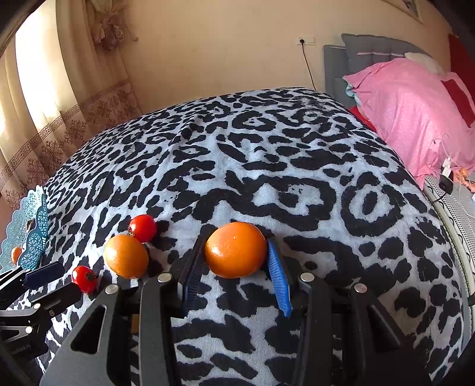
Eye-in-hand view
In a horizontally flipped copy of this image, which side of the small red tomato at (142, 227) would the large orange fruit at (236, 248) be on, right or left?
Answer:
left
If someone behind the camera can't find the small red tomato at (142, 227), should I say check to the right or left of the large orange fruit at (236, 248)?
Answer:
left
